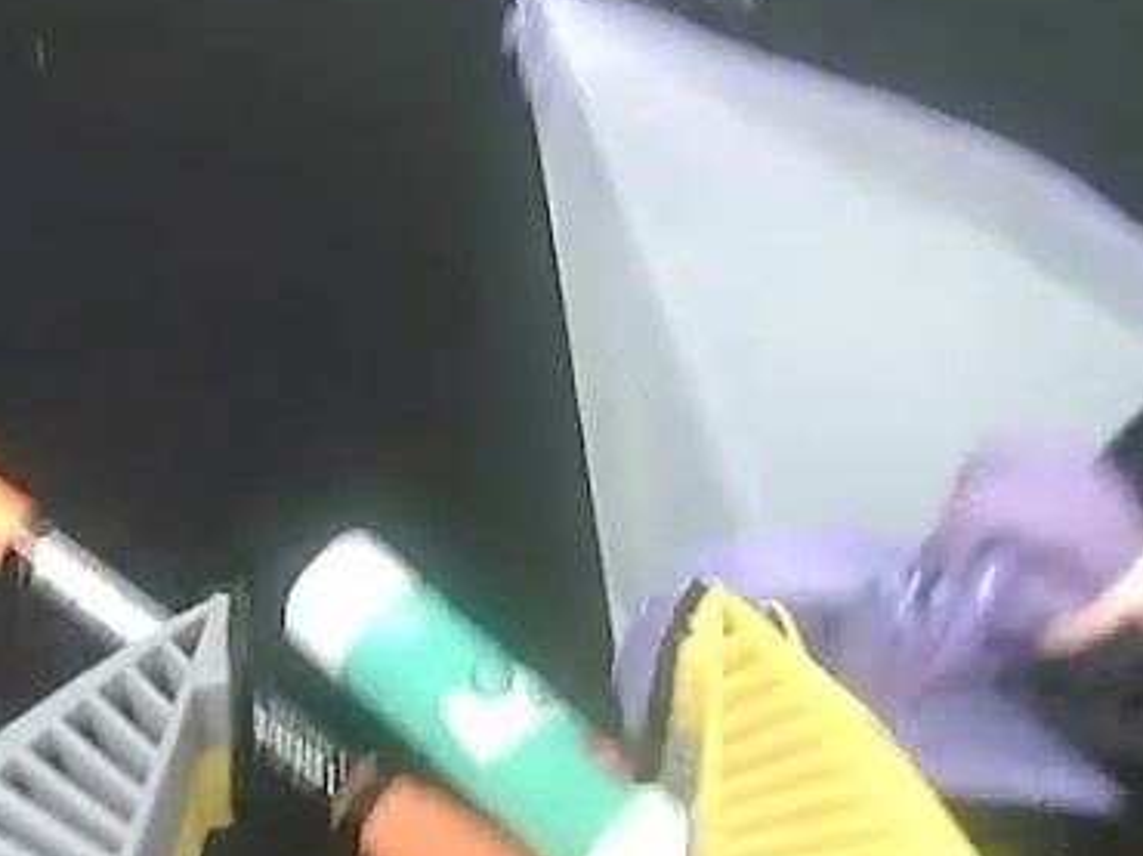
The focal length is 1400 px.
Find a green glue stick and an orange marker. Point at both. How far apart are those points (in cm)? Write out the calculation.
Green glue stick: pixel (492, 727), depth ≈ 21.7 cm
Orange marker: pixel (415, 835), depth ≈ 21.1 cm
Offset in the image plane ≈ 1.9 cm
Depth offset = 21.7 - 21.1 = 0.6 cm
Distance = sqrt(offset in the image plane^2 + depth offset^2) = sqrt(1.9^2 + 0.6^2) = 2.0 cm
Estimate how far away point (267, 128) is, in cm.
33.9
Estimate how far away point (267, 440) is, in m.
0.272
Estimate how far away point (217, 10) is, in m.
0.371
